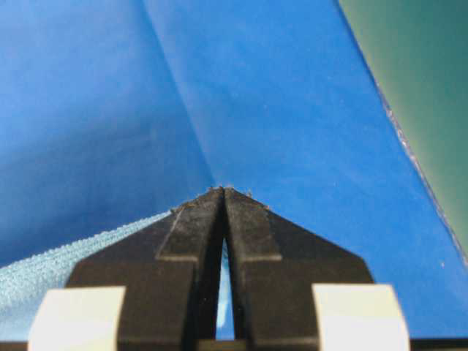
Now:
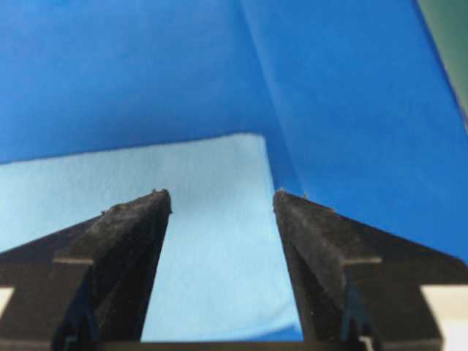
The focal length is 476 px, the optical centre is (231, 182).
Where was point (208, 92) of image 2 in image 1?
[84, 97]
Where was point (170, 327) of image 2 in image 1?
out of view
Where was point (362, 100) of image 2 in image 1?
[252, 85]
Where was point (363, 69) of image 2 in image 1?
[251, 50]
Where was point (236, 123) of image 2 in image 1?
[119, 127]
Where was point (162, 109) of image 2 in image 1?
[34, 123]
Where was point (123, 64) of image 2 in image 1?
out of view
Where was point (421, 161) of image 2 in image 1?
[318, 141]
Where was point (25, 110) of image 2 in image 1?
out of view
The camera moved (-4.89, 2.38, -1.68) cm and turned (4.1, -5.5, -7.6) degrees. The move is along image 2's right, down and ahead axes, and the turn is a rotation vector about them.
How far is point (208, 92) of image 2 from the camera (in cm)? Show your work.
In image 1: (84, 97)
Lens distortion: small
With the camera's turn undone = (84, 97) rotated by (-4.1, 5.5, 7.6) degrees = (144, 118)
Disparity in x = 144 - 208 = -64 px
Pixels from centre = 144 - 231 = -87 px
Depth = (focal length × move right - pixels from centre × move ahead) / disparity = (476 × (-4.89) - (-87) × (-1.68)) / (-64) = (-2327.64 - 146.16) / (-64) = -2473.8 / (-64) = 38.7 cm
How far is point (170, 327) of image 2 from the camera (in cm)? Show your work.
In image 1: out of view, so can't triangulate
Estimated depth ≈ 31.0 cm
